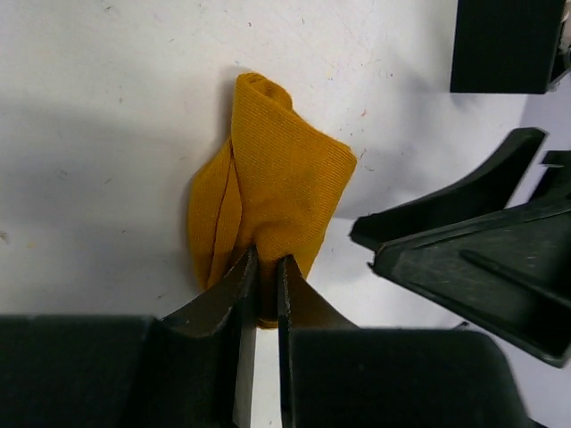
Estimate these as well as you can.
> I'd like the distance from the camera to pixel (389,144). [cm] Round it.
The camera is 27cm from pixel (389,144).
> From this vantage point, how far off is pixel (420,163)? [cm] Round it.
Maybe 32cm.
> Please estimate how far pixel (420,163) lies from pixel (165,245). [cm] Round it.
Just about 26cm.
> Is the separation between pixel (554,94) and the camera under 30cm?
no
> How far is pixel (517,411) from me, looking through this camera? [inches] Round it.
I'd say 1in.
